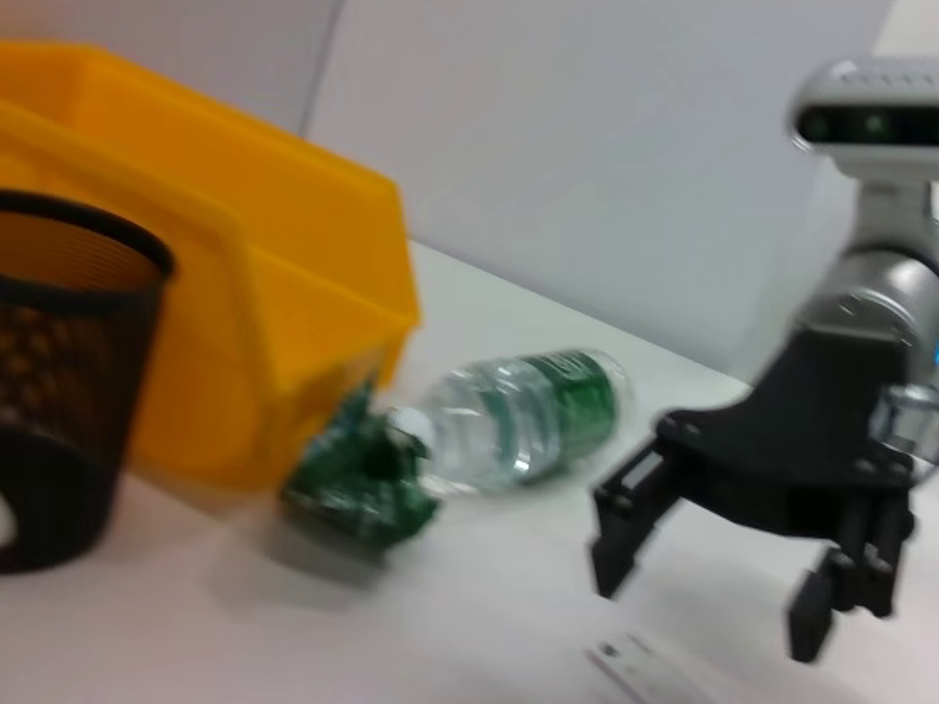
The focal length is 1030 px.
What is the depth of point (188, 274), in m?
0.390
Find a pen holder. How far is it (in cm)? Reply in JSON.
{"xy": [59, 382], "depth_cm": 32.9}
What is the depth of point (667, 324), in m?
0.849
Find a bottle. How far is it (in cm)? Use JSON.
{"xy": [522, 414], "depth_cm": 50.3}
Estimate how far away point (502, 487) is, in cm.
51.8
